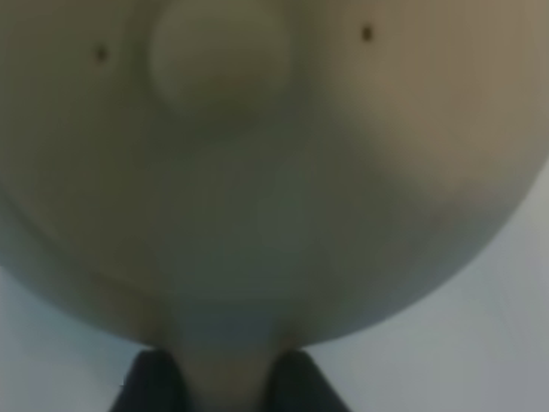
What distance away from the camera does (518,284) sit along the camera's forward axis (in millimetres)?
219

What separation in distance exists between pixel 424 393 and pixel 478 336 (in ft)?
0.07

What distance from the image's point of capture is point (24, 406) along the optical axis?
0.869 feet

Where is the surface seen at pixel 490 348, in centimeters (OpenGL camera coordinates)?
(5.1, -3.4, -22.5)

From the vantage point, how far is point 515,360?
0.737 feet

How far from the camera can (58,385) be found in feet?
0.85

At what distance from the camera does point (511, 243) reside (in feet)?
0.71

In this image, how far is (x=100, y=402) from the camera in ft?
0.84

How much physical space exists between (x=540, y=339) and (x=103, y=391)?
4.60 inches

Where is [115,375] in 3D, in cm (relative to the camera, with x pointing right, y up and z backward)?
(-4.4, -4.7, -25.3)

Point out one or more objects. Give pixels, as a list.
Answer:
- teapot (225,43)

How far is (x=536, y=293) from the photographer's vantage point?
218 millimetres

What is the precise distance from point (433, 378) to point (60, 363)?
0.10m

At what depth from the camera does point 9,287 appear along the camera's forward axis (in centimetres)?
25.2

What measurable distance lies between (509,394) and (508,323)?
0.02 m
